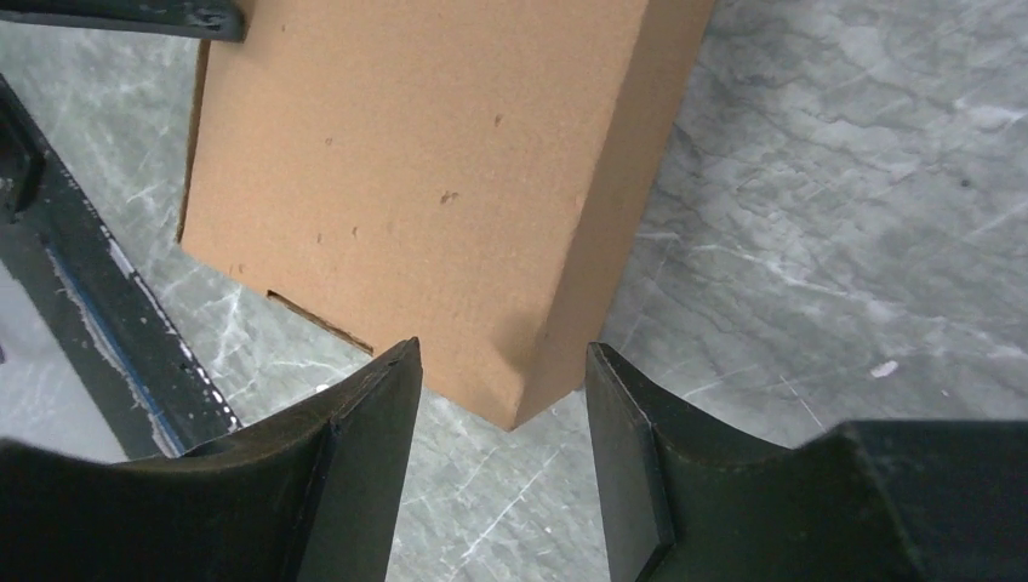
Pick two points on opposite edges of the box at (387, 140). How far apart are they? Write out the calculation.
Actual size ≈ 19.6 cm
Edges: (197, 77), (637, 224)
Size in the image = √((637 - 197)² + (224 - 77)²) = 464 px
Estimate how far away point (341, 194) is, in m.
0.192
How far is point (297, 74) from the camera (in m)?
0.198
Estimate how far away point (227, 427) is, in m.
0.336
